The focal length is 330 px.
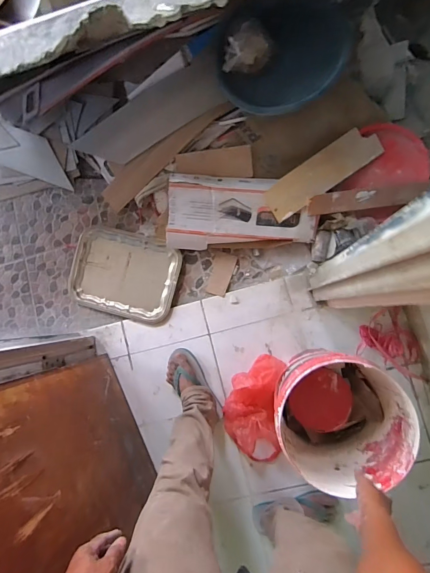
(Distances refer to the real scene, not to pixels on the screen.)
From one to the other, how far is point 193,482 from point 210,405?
1.001ft

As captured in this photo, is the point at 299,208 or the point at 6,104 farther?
the point at 6,104

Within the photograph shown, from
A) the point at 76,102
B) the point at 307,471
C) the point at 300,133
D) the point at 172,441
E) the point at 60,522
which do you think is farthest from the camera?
the point at 76,102

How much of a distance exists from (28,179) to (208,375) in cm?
104.5

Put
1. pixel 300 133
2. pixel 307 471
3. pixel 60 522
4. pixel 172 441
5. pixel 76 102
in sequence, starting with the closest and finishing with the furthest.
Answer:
pixel 60 522
pixel 307 471
pixel 172 441
pixel 300 133
pixel 76 102

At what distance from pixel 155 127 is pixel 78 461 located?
3.358ft

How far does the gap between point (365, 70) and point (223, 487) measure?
1.450 m

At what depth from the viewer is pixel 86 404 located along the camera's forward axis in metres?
0.961

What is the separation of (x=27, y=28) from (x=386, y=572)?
51.70 inches

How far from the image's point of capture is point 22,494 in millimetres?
644

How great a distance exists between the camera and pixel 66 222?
1.311 metres

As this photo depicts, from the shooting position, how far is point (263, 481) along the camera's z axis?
1130 millimetres

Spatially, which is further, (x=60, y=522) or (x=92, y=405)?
(x=92, y=405)

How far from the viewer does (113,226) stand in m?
1.273

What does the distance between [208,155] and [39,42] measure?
53.8 centimetres

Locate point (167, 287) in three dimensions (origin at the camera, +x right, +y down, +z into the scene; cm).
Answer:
(-17.0, 0.4, 120.3)

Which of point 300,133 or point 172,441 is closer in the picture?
point 172,441

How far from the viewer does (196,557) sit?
598 mm

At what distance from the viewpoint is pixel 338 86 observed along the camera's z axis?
1024 millimetres

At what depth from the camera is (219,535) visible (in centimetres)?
110.4

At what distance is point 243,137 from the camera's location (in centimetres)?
109.1

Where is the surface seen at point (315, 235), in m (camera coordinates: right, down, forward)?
(0.343, -0.172, 1.133)

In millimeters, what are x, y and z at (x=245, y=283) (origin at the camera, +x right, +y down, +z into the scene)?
(109, -10, 1195)
